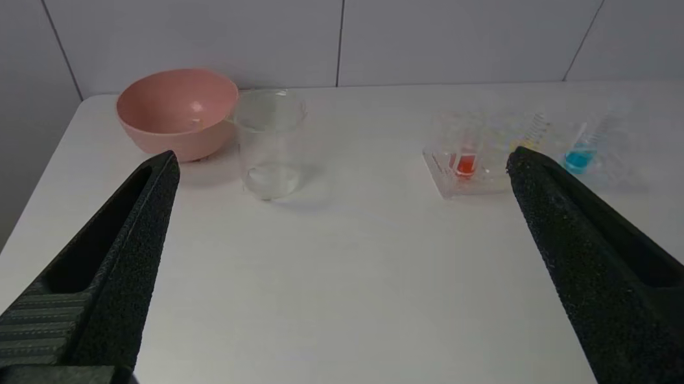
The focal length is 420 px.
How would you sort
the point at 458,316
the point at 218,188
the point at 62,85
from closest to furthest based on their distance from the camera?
the point at 458,316 < the point at 218,188 < the point at 62,85

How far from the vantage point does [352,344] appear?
377 millimetres

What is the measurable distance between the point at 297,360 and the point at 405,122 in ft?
1.186

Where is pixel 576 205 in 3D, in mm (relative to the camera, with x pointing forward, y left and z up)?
(97, -52, -3)

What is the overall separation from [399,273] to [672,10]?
621 mm

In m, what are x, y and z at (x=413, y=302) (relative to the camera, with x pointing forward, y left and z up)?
(0.409, -0.067, -0.106)

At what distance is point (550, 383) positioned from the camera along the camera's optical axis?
0.369 m

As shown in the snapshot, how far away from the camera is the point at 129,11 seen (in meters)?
0.538

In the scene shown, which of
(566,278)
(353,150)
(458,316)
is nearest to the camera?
(566,278)

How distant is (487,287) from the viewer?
0.428 metres

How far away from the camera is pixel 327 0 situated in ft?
1.878

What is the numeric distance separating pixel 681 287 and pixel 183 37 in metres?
0.626

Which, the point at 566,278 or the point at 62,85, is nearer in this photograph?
the point at 566,278

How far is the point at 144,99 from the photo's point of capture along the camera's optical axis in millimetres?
513

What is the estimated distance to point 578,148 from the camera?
0.571 metres

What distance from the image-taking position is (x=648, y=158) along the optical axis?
580 millimetres

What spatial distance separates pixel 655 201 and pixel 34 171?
0.956 meters

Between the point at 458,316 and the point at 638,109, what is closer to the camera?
the point at 458,316

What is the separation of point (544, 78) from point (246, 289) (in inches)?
24.28

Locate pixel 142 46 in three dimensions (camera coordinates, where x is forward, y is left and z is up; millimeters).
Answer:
(579, 290, 212)

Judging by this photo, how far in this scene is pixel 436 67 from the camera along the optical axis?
682 millimetres

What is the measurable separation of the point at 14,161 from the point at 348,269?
65.9 cm
